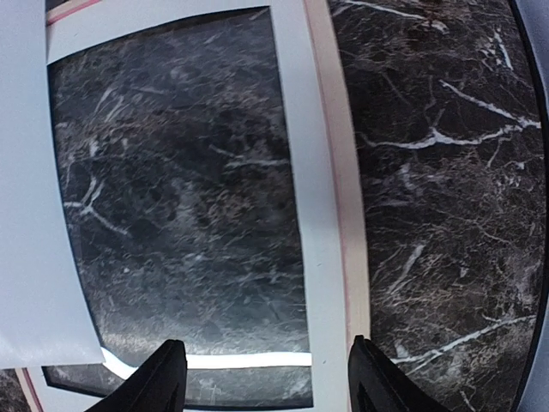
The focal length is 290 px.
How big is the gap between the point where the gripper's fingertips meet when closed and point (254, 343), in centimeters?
11.2

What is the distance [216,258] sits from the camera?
197 millimetres

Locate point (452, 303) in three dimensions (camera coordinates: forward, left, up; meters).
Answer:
(0.185, -0.142, -0.074)

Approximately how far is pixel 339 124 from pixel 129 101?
15.9 cm

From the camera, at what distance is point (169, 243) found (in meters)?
0.199

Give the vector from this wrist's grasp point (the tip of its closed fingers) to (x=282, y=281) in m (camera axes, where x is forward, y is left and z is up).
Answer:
(0.100, -0.010, 0.001)

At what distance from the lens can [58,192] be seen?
0.206 meters

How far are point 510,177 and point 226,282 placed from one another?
240 millimetres

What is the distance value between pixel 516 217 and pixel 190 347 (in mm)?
280

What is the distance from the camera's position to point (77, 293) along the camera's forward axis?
20.5cm

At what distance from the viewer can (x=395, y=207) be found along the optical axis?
0.620 feet

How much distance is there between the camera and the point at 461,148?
0.609ft

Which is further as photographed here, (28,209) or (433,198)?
(28,209)

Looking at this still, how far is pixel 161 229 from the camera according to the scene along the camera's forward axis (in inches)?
7.86

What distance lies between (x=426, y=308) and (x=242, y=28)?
0.826 feet

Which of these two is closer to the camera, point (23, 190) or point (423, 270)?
point (423, 270)

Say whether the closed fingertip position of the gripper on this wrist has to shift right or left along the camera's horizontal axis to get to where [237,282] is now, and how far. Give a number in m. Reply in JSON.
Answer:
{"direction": "left", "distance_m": 0.020}

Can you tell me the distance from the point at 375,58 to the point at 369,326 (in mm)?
195

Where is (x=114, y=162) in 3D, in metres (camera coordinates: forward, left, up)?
(0.202, 0.116, 0.033)

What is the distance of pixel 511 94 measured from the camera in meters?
0.182

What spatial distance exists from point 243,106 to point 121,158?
9.9 cm

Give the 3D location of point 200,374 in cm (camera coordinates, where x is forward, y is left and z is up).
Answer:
(19.7, 5.1, -12.9)

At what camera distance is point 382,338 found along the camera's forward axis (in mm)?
189

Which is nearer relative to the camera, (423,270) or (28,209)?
(423,270)

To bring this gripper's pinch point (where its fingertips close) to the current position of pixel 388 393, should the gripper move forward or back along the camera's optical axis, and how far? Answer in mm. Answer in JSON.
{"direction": "back", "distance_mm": 31}
